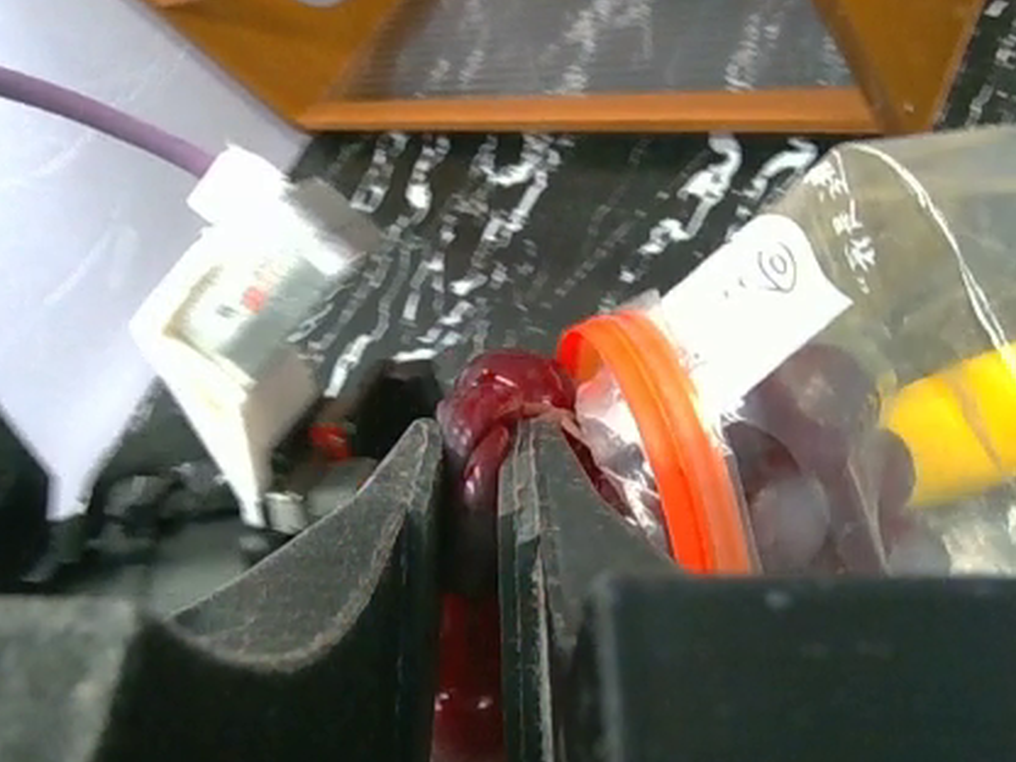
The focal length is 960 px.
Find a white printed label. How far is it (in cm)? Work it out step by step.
Position in the image: (758, 301)
Edges: (704, 261), (786, 355)
Size in pixels = √((786 − 704)² + (355 − 261)²) = 125 px
True size ≈ 2.2 cm
Distance = focal length × true size ÷ size in pixels = 960 × 2.2 ÷ 125 = 16.9 cm
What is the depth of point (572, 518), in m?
0.098
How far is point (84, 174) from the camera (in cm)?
66.6
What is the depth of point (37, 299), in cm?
66.6
